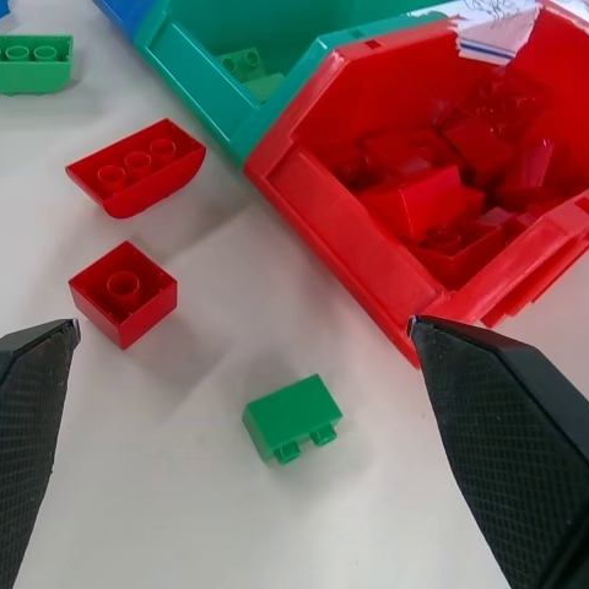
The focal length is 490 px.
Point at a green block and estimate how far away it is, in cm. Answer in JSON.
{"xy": [3, 64], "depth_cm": 24.7}
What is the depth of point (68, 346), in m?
0.096
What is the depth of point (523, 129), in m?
0.261
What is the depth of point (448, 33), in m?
0.219
